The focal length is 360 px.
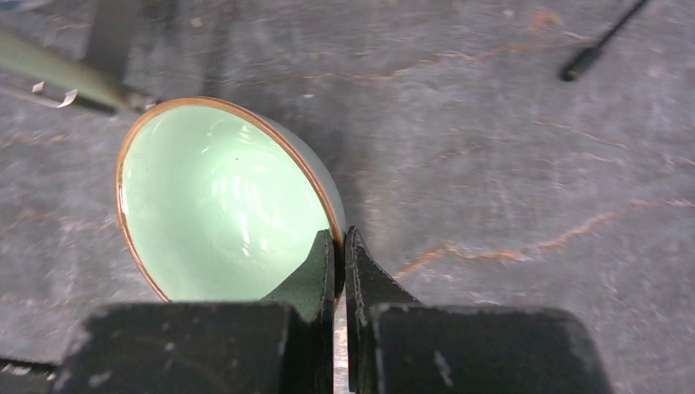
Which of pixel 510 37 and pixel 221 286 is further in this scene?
pixel 510 37

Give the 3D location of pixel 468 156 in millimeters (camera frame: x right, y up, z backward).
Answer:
(77, 26, -222)

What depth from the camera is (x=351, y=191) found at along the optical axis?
0.221 m

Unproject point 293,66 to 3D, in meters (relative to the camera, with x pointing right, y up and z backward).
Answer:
(-0.031, 0.080, -0.214)

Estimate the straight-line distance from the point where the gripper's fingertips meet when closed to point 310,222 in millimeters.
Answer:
31

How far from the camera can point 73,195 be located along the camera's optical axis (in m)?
0.215

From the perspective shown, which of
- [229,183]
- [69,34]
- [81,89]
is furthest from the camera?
[69,34]

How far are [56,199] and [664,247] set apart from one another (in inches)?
15.32

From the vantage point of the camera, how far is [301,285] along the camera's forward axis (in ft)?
0.288

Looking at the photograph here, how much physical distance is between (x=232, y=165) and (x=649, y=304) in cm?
27.9

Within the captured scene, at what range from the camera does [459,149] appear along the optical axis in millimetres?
221

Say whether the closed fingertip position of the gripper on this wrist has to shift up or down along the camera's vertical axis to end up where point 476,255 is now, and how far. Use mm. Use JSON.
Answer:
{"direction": "down", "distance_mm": 20}

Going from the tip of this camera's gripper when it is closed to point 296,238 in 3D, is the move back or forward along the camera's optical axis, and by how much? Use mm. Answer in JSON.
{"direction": "forward", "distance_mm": 32}

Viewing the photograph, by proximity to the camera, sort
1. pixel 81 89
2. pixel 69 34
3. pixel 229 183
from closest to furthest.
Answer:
pixel 81 89
pixel 229 183
pixel 69 34

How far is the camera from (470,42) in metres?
0.217

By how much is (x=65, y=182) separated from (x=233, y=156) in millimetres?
122

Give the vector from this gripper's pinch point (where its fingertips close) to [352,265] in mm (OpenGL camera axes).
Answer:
(3, -3, 47)

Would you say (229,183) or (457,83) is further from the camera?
(457,83)

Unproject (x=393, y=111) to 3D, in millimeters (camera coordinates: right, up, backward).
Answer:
(30, 54, -218)

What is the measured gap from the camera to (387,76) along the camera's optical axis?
0.710 ft

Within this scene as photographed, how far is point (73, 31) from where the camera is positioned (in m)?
0.208

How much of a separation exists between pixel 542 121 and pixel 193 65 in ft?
0.718

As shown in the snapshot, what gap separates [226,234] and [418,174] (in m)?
0.119

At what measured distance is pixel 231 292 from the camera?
0.185 meters

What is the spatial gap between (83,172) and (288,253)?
14.1cm

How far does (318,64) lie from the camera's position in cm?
21.4
